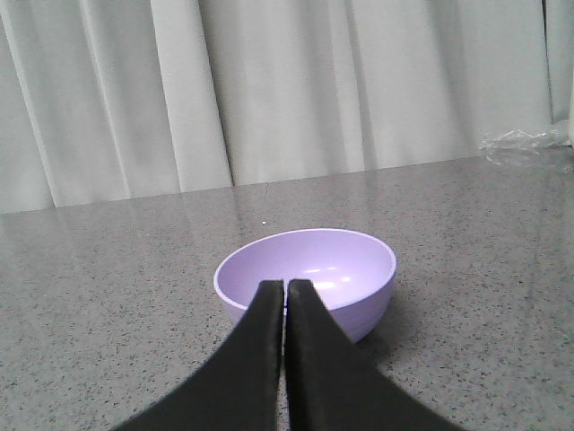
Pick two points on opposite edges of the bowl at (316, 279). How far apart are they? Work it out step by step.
Real size ≈ 13.2 cm
Edge pixels: (220, 264), (391, 292)
Size in pixels = √((391 − 220)² + (292 − 264)²) = 173 px
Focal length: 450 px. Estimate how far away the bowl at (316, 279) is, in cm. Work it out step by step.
Distance from the camera = focal length × real size / size in pixels = 450 × 13.2 / 173 = 34.3 cm
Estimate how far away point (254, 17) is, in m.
0.73
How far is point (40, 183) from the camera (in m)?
0.81
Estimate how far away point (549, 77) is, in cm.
73.9
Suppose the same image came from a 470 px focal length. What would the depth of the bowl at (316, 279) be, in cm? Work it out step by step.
Distance from the camera = focal length × real size / size in pixels = 470 × 13.2 / 173 = 35.9 cm
